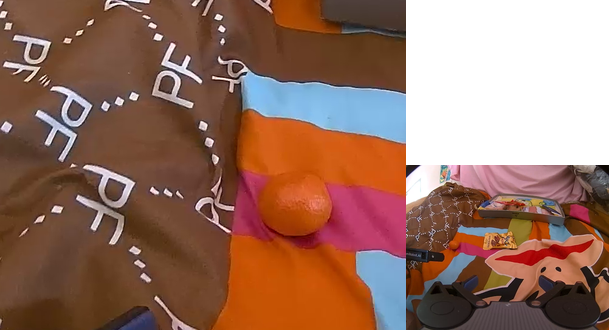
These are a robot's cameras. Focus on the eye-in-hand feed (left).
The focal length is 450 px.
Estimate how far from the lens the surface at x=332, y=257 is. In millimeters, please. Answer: The camera's distance to the surface at x=332, y=257 comes out to 218 millimetres.
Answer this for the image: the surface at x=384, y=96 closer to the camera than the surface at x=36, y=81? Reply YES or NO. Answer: NO
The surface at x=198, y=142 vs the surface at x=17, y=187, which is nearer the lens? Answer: In the depth comparison of the surface at x=198, y=142 and the surface at x=17, y=187, the closer one is the surface at x=17, y=187.
